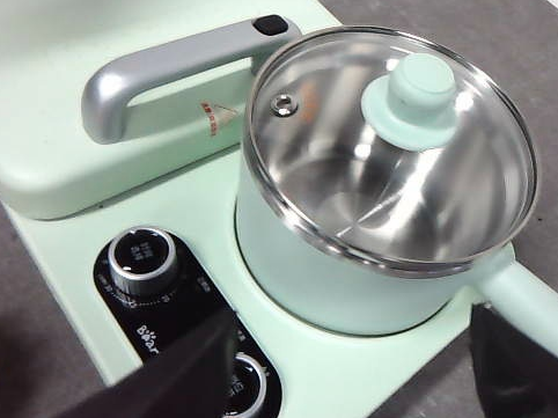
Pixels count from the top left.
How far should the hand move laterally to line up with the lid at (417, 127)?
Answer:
right by 3.0 cm
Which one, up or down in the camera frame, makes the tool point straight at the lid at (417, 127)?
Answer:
up
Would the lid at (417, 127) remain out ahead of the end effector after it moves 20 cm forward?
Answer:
no
